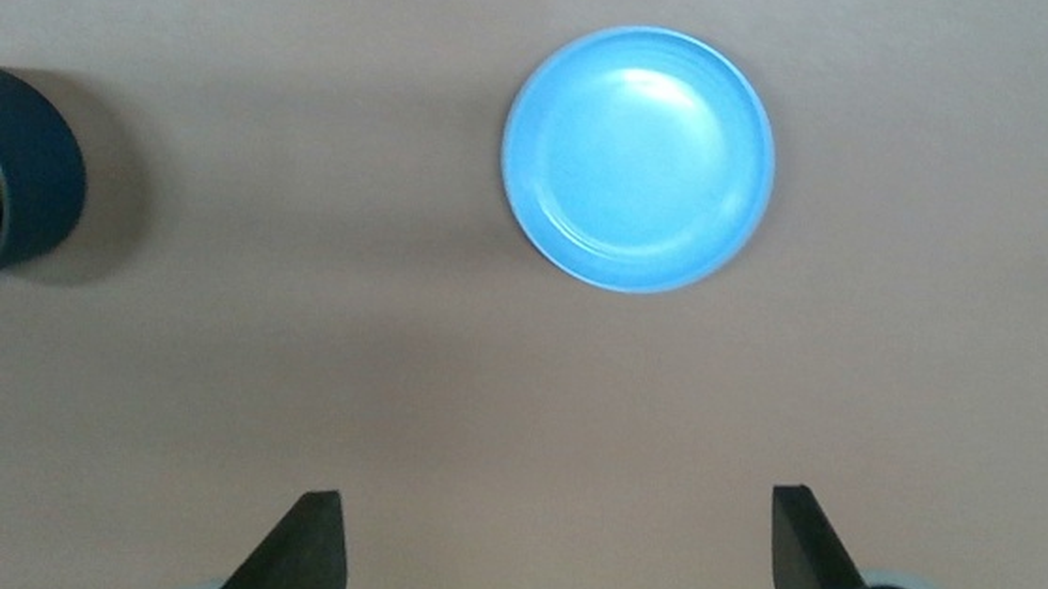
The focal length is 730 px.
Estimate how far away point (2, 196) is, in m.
0.49
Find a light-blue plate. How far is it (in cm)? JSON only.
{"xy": [638, 157], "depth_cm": 54.7}
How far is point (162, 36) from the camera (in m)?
0.54
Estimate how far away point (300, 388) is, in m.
0.62
